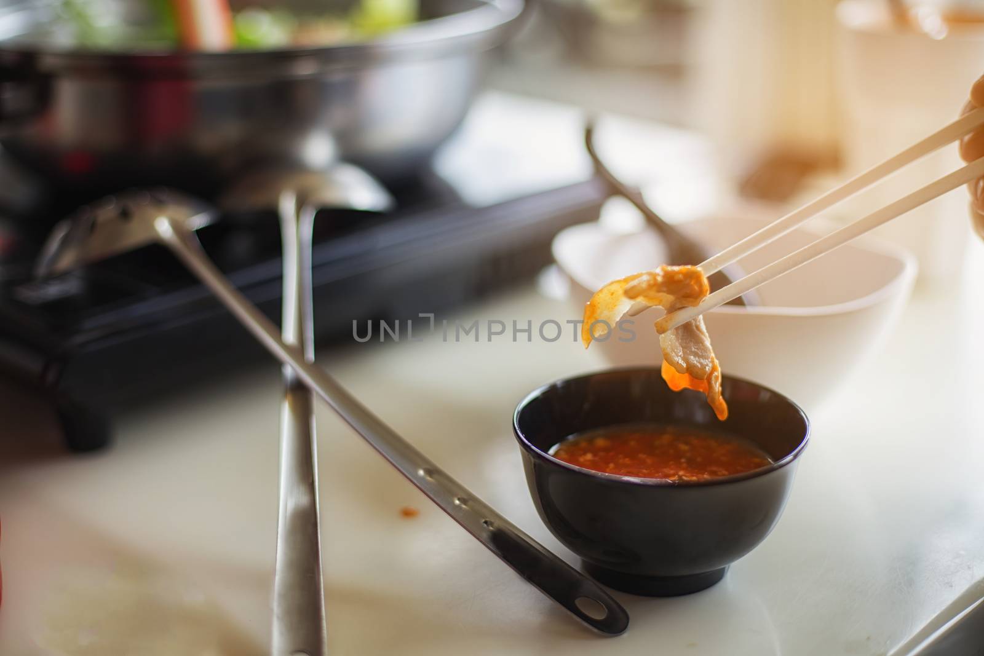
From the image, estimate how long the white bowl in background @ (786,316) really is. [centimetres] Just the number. 14.8
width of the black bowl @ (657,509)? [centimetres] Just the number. 9.5
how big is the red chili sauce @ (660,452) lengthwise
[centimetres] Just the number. 8.6
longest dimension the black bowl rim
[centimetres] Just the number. 10.1
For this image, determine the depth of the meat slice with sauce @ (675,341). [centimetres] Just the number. 55.6
